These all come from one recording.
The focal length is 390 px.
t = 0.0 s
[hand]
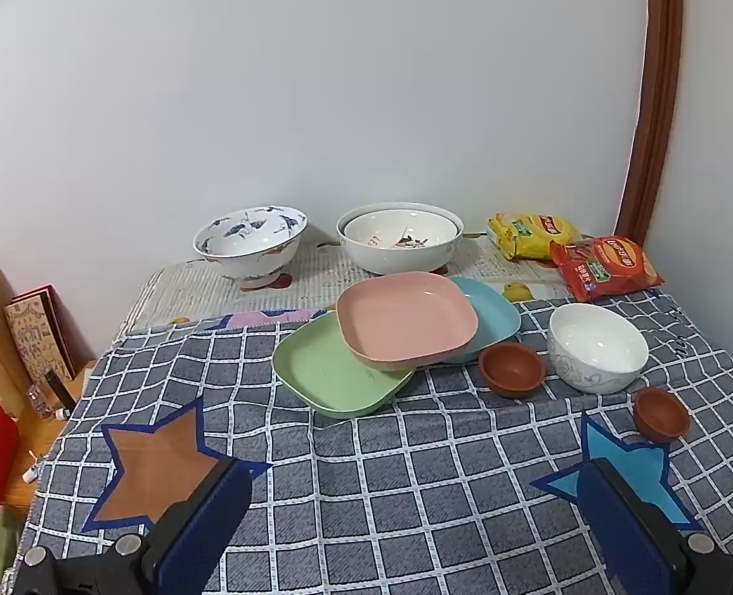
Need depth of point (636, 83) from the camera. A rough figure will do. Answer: About 23 in.
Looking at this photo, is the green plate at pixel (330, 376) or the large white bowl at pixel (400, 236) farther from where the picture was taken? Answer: The large white bowl.
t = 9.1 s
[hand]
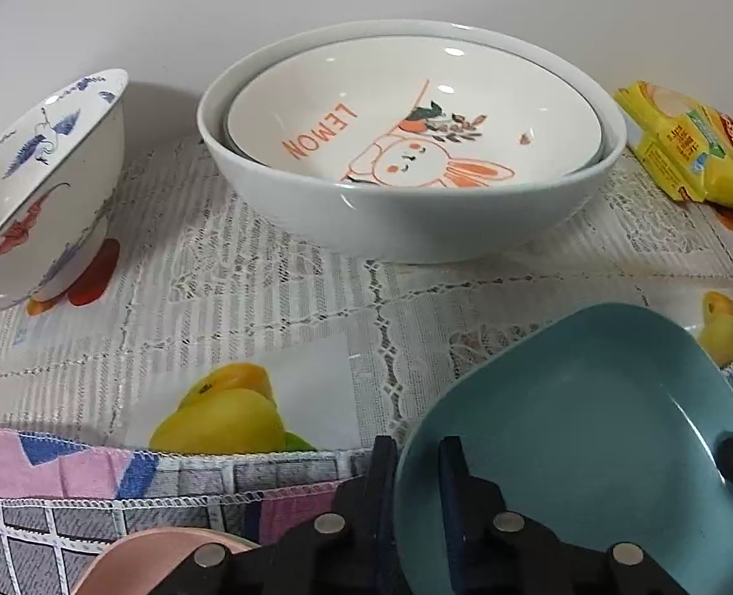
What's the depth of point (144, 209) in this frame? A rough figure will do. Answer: About 9 in.
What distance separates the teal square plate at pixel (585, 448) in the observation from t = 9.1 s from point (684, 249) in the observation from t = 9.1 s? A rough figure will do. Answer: About 6 in.
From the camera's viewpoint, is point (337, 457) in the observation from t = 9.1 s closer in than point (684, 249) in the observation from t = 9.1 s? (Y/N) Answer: Y.
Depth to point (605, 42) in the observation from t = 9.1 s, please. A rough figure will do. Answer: About 9 in.
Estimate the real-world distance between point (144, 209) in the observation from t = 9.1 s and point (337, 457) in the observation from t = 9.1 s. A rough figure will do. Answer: About 8 in.
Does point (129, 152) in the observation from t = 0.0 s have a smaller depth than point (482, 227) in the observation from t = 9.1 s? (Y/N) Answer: N.
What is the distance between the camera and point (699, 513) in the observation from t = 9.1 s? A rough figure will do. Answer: About 4 in.
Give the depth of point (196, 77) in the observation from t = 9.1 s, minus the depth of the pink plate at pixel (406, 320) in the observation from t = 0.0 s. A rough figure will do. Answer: -8 in.
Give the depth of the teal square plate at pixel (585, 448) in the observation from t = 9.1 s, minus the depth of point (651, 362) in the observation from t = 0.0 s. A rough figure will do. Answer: -11 in.
